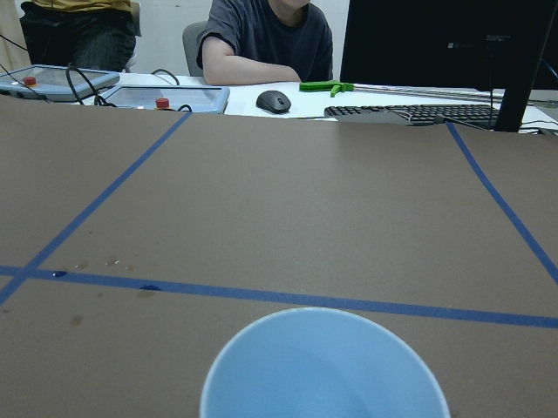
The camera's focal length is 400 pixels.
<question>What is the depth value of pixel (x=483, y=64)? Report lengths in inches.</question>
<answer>26.3 in</answer>
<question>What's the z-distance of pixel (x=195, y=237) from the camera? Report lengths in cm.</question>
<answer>33.9 cm</answer>
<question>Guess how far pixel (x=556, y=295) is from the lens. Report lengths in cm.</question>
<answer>28.9 cm</answer>
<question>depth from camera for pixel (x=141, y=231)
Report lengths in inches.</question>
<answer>13.6 in</answer>
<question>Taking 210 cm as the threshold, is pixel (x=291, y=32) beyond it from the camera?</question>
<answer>no</answer>
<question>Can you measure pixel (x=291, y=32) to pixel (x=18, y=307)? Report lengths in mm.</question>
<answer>1199 mm</answer>
